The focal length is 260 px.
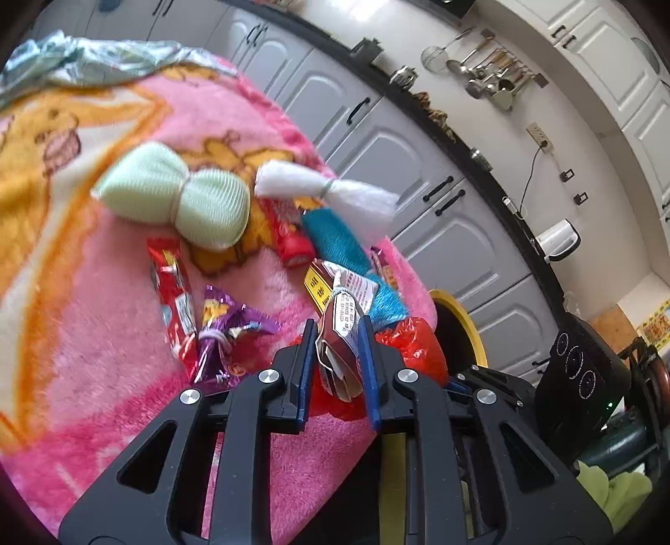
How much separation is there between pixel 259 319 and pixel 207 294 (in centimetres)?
4.6

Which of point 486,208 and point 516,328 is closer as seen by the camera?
point 486,208

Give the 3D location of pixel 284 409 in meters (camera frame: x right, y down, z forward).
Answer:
(-0.015, 0.044, 0.070)

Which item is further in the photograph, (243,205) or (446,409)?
(243,205)

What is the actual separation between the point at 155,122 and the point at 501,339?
1129mm

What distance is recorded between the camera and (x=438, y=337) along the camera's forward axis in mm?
600

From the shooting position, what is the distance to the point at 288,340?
19.7 cm

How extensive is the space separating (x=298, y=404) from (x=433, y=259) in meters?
0.872

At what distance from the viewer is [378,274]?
309mm

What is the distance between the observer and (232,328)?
0.145m

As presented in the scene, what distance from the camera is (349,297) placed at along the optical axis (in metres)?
0.148

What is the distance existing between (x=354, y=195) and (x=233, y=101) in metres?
0.317

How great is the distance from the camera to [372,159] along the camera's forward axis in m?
0.849

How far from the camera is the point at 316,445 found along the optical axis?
0.156 meters

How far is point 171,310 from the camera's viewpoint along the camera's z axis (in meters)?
0.137

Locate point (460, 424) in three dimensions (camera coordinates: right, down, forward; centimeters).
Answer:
(4.1, 5.1, 6.5)

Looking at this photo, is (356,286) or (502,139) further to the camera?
(502,139)
